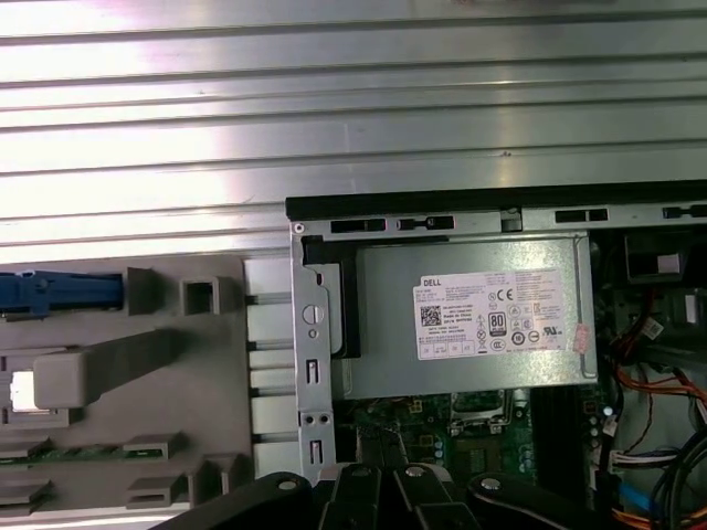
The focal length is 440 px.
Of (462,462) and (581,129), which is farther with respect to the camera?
(581,129)

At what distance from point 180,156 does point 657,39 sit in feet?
1.45

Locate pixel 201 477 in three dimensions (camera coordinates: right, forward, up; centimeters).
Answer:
(-11.8, 33.6, -16.1)

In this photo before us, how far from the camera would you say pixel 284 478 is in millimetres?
107

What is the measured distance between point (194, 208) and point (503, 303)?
0.900 feet

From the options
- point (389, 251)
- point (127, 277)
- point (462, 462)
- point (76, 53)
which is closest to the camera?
point (389, 251)

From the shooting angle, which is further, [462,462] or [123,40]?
[123,40]

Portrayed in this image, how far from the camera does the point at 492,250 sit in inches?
8.78

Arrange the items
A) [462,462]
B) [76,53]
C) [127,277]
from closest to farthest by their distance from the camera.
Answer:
[127,277], [462,462], [76,53]

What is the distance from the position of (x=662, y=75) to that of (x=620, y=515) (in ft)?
1.24

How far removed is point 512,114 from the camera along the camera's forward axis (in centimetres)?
38.9

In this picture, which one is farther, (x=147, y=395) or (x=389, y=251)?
(x=147, y=395)

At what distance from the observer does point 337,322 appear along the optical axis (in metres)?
0.21

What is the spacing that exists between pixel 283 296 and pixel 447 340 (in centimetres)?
19.1

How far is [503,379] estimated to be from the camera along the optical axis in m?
0.22

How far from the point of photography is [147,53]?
1.252ft

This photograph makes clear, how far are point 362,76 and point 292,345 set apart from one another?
0.801 ft

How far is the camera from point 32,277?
24.1 centimetres

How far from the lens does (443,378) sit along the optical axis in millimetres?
221

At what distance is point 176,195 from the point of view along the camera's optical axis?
0.38 meters

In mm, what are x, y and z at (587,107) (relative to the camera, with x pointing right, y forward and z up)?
(210, 390, 146)

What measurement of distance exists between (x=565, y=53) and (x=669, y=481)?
0.36 meters

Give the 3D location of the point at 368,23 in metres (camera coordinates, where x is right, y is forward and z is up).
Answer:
(0.013, 0.387, 0.220)
